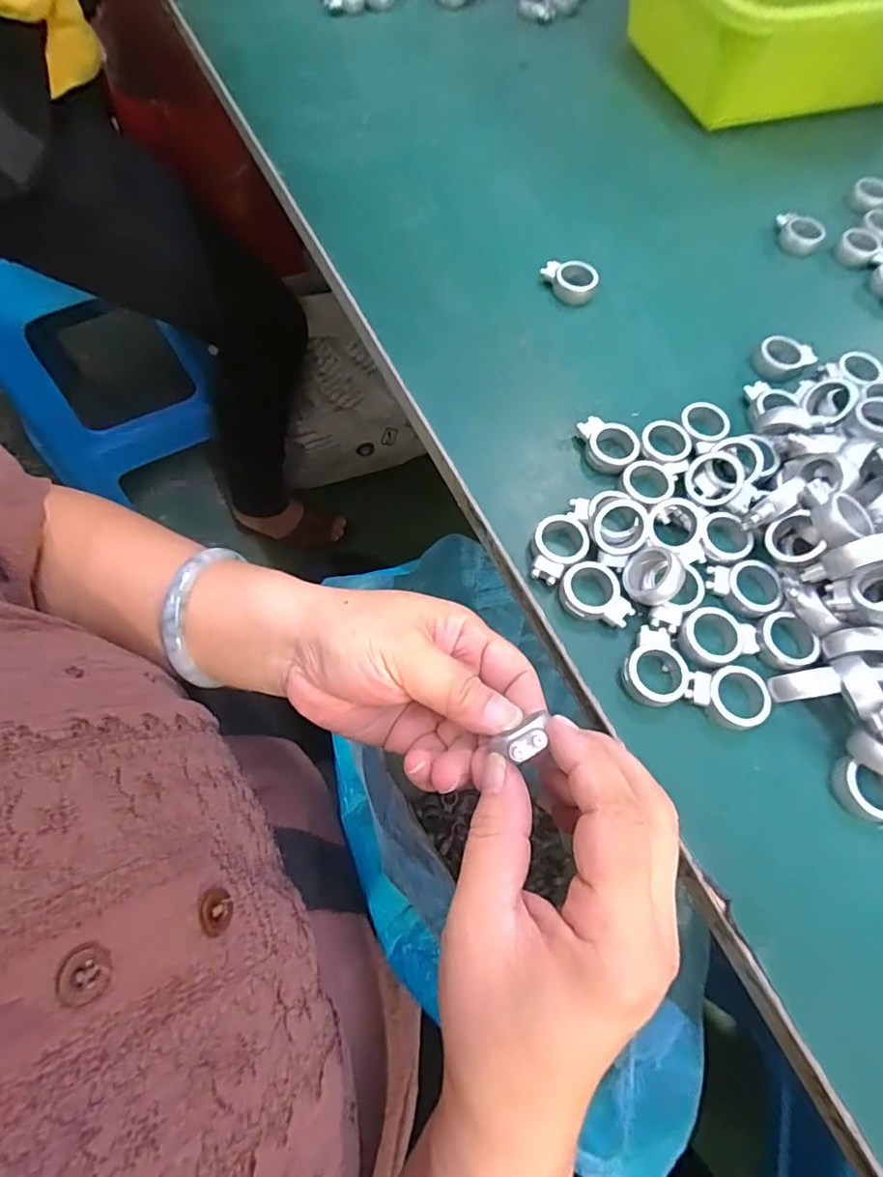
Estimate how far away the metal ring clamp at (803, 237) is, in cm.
36.4
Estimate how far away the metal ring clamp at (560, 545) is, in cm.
25.8
